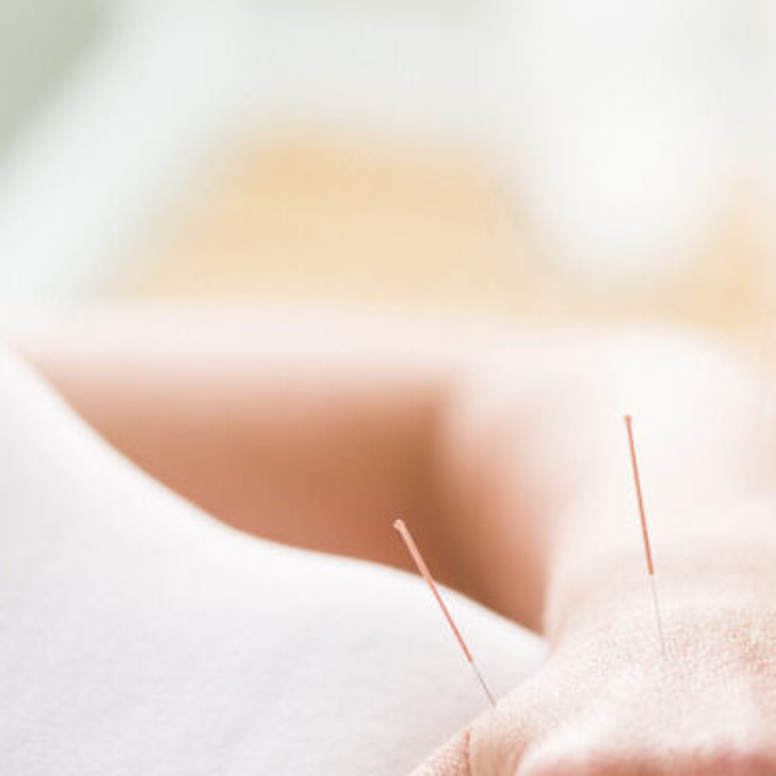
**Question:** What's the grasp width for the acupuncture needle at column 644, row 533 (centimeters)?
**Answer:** 0.1cm

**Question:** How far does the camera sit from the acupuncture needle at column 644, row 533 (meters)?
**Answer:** 0.325m

